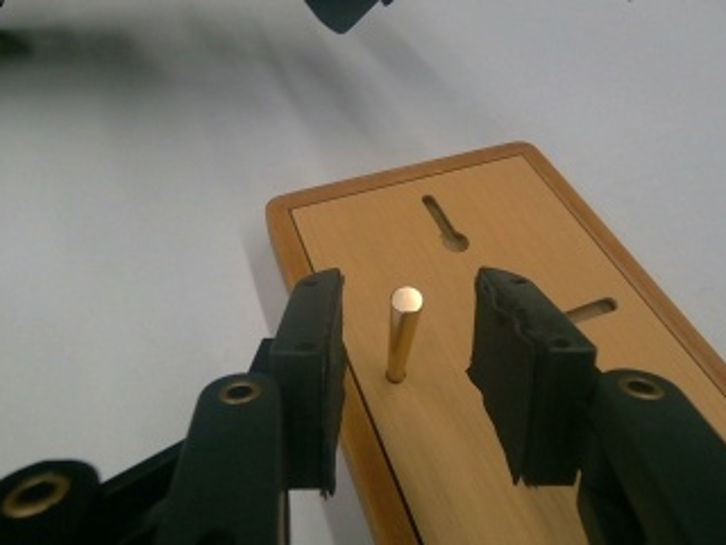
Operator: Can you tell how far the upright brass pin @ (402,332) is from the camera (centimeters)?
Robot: 12.5 centimeters
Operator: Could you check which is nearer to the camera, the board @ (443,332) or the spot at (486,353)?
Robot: the spot at (486,353)
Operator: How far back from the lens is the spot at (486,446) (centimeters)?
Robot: 14.7 centimeters
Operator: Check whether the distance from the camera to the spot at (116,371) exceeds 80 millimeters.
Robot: yes
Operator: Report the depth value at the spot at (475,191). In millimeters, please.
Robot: 206 millimeters
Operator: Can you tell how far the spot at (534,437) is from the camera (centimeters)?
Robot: 7.4 centimeters
